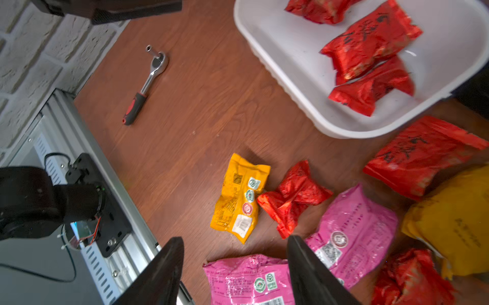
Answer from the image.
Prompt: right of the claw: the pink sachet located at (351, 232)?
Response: Yes.

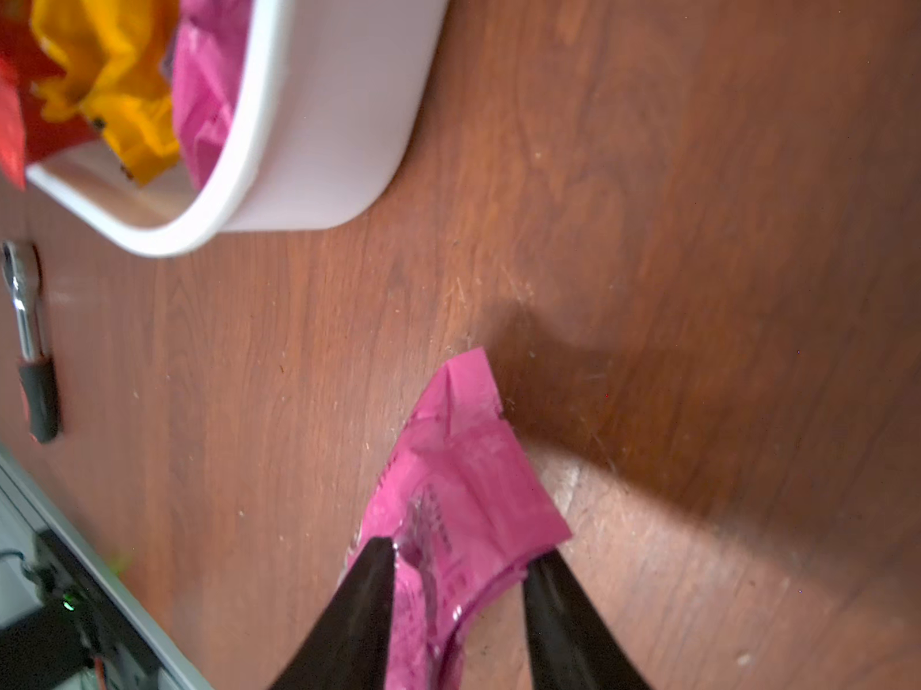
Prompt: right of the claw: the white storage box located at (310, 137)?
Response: No.

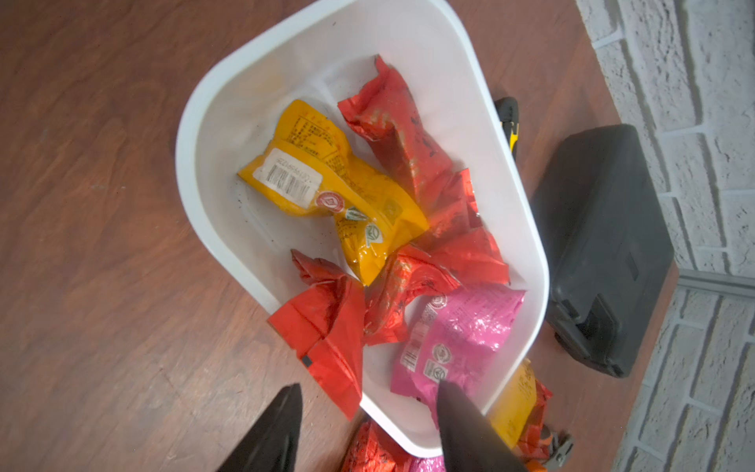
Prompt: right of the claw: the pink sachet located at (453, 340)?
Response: Yes.

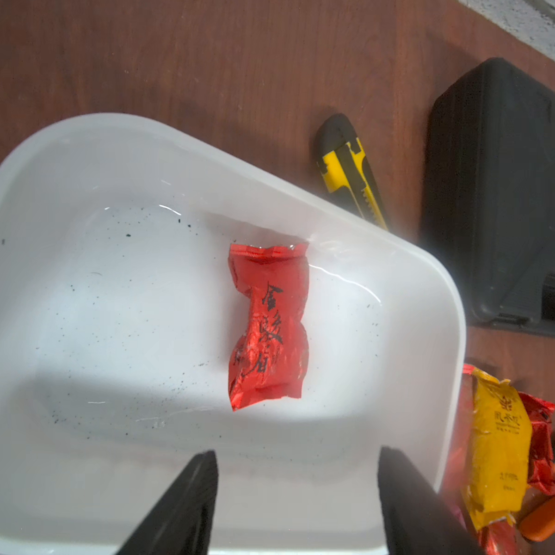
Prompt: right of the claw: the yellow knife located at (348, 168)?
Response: Yes.

